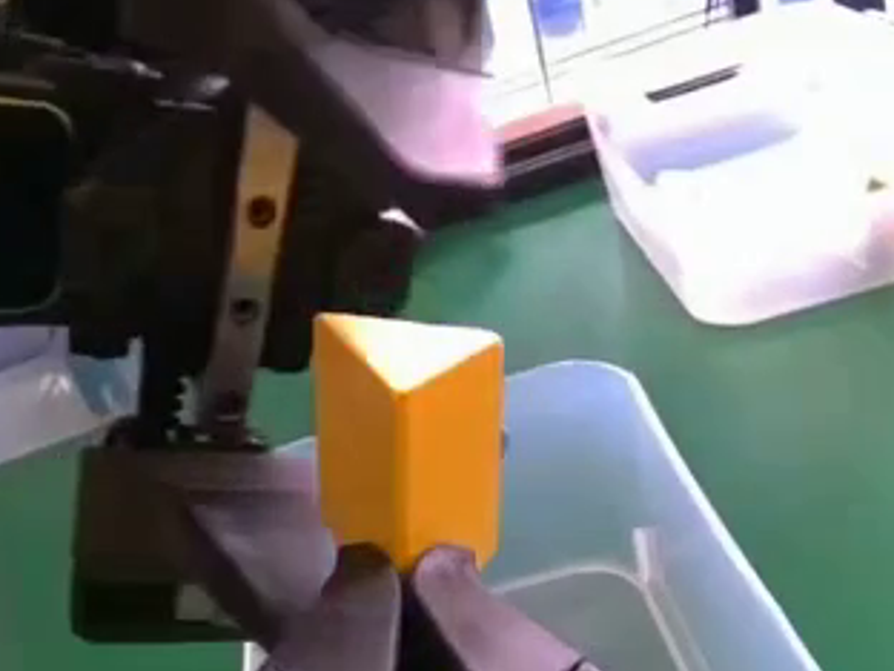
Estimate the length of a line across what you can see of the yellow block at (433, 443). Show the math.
Actual size ≈ 2.2 cm
Endpoints: (320, 441), (500, 445)
Size in pixels = √((500 - 320)² + (445 - 441)²) = 180 px
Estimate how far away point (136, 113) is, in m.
0.175
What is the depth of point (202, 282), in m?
0.179
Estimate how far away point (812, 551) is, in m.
0.315
